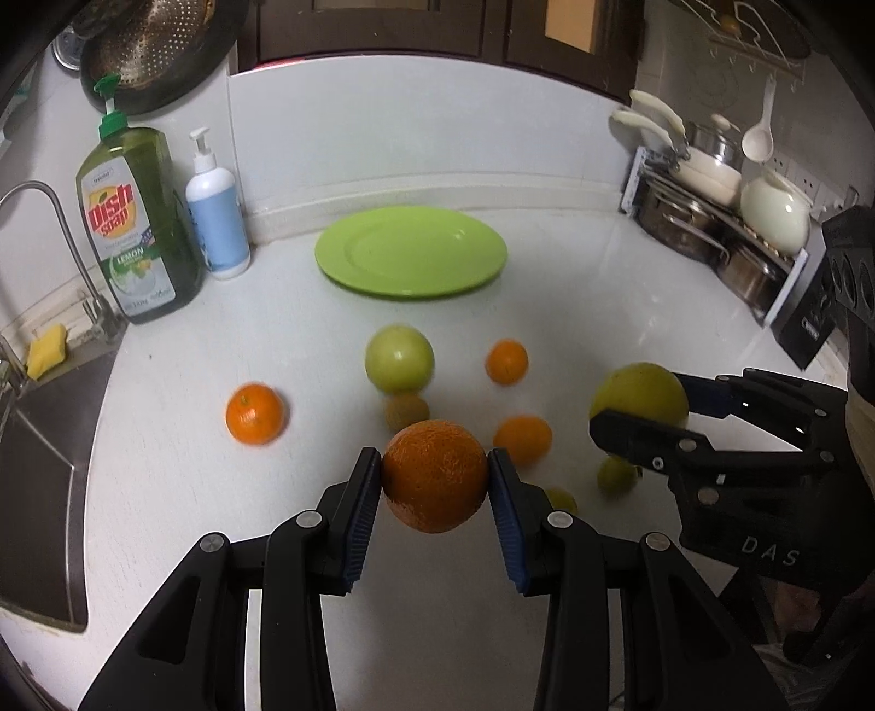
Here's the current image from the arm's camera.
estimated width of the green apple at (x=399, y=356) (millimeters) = 46
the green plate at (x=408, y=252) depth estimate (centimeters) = 37.6
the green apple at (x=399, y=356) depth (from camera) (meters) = 0.216
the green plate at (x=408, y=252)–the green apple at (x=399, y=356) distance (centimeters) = 20.5
